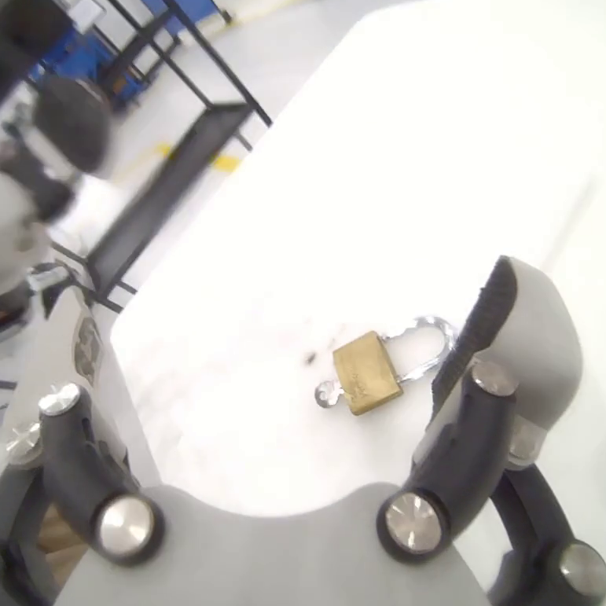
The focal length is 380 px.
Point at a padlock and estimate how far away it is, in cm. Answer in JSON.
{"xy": [368, 381], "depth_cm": 23.5}
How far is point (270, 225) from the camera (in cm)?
41.3
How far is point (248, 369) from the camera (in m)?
0.320
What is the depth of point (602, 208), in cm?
21.0
